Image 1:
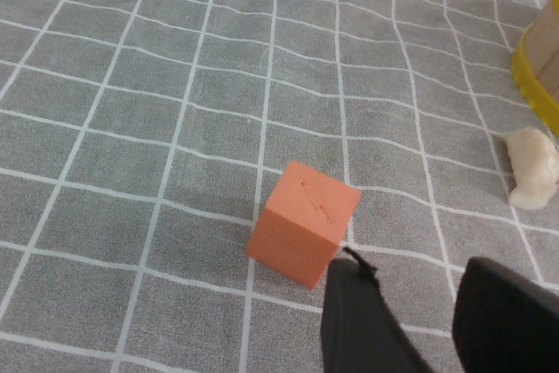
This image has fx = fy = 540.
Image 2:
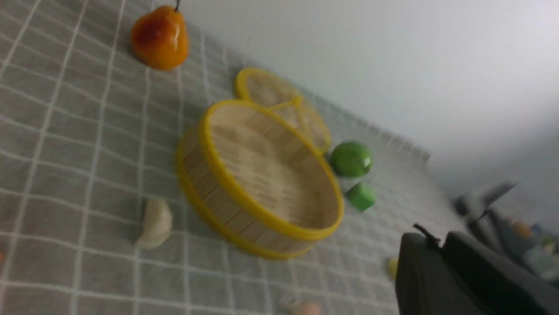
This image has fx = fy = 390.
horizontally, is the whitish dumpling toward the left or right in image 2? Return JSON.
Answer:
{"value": "left"}
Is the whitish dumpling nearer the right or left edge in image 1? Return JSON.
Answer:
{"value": "right"}
